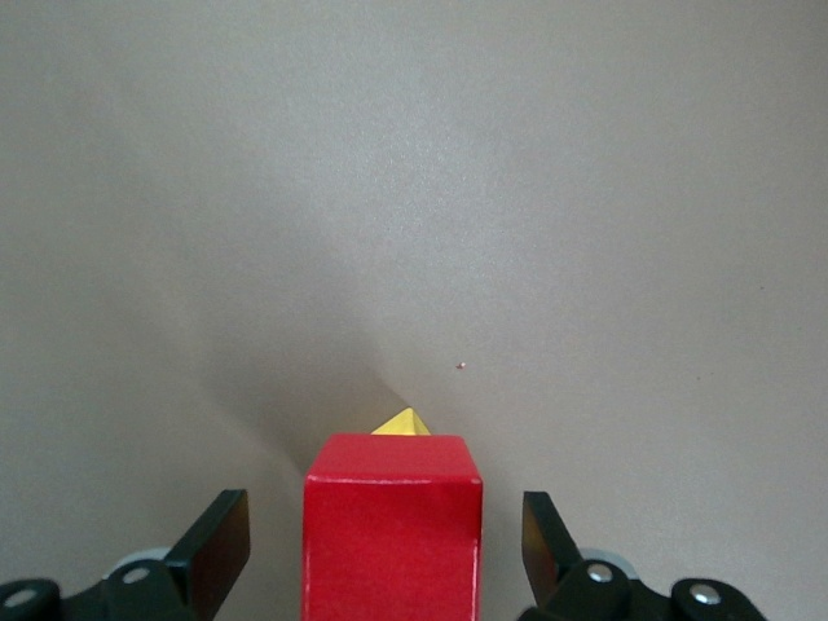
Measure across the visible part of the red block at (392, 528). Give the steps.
Real size ≈ 4.8 cm
Edges: (304, 526), (480, 530)
Apparent size = sqrt((480 - 304)^2 + (530 - 526)^2) = 176 px
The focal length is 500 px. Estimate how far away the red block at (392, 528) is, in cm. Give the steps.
Distance from the camera = focal length * real size / apparent size = 500 * 4.8 / 176 = 13.6 cm
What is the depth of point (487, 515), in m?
0.238
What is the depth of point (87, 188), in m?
0.229
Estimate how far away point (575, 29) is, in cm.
23.3
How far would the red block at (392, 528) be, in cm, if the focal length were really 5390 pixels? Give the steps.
Distance from the camera = focal length * real size / apparent size = 5390 * 4.8 / 176 = 147.0 cm
